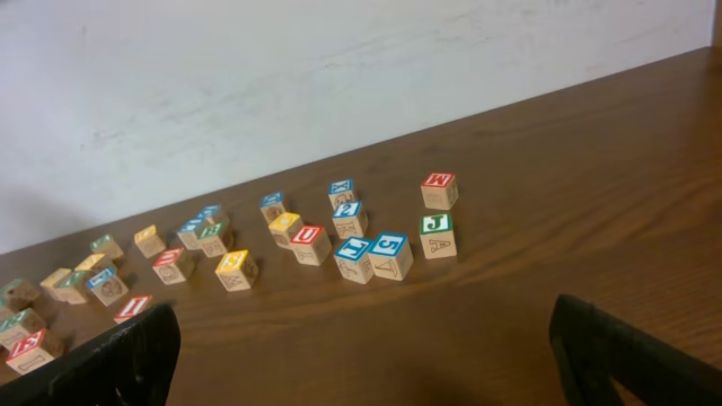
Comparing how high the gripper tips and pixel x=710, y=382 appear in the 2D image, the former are higher.
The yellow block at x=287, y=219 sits 34.4 centimetres from the gripper's fingertips.
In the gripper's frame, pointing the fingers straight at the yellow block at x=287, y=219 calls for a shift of 8.5 centimetres to the left and 12.6 centimetres down.
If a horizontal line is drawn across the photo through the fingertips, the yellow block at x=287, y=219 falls above it.
